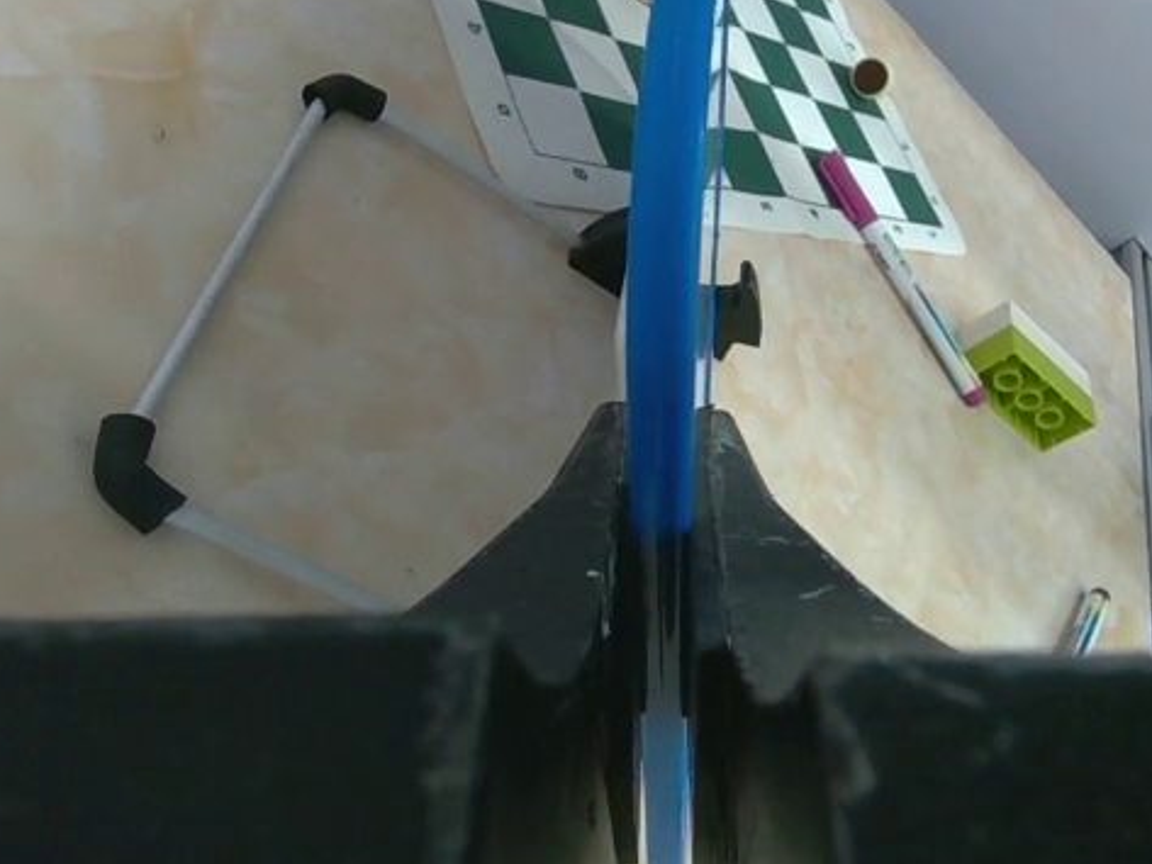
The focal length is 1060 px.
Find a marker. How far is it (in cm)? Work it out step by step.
Pixel: (834, 166)
Edges: (824, 155), (980, 405)
Size in the image = sqrt((980 - 824)^2 + (405 - 155)^2) = 295 px
Actual size: about 14.1 cm
Depth = focal length * actual size / size in the image = 1060 * 14.1 / 295 = 50.7 cm
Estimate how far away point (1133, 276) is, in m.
0.794
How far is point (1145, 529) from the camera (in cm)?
56.6
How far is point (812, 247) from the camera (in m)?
0.476
